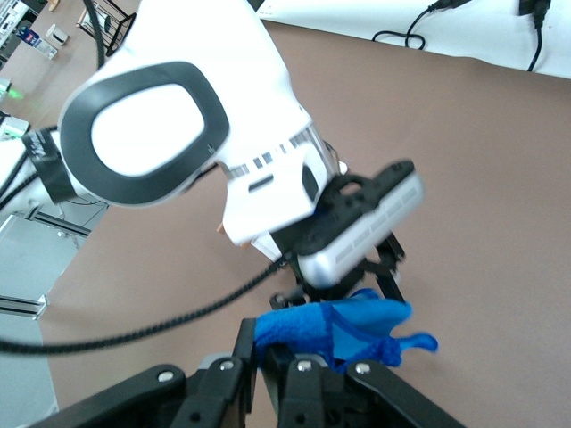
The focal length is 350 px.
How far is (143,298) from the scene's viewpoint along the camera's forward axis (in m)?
0.866

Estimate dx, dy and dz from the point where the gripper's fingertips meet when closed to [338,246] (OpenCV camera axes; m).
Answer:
(0.048, -0.037, 0.090)

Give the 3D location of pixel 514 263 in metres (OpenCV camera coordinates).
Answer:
(0.317, 0.067, 0.479)

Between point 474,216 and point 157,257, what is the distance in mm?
735

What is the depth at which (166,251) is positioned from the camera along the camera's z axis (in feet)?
2.909

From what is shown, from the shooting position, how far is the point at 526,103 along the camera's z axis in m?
0.550

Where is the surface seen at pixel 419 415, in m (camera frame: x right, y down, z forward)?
(0.036, 0.054, 0.093)

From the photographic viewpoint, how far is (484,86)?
1.963 feet

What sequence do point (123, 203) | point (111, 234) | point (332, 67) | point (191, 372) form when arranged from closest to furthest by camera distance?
point (123, 203), point (191, 372), point (332, 67), point (111, 234)

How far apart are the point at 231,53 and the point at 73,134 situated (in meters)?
0.116

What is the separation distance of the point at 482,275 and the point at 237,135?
421 mm

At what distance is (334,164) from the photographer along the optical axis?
1.000 feet

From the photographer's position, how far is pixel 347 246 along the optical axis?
25.7 centimetres

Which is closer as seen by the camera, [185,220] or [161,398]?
[161,398]

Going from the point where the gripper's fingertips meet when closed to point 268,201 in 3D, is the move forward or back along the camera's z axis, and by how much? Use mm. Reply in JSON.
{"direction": "forward", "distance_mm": 101}

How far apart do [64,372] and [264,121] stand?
1012 millimetres

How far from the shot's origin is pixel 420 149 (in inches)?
24.38

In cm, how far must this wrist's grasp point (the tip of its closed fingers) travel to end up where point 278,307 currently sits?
17.0

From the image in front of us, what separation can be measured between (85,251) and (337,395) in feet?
3.939

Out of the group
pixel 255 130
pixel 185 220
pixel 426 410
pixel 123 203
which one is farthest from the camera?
pixel 185 220

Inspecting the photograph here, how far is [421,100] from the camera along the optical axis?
656 mm

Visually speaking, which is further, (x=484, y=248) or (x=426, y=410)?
(x=484, y=248)

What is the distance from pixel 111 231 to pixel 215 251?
18.50 inches

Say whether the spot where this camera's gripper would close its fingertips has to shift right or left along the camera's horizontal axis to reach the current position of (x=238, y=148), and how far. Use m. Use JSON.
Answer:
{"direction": "left", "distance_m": 0.026}

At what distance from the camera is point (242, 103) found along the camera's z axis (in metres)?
0.249

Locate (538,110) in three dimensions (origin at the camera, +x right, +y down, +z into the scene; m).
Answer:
(0.394, -0.166, 0.537)
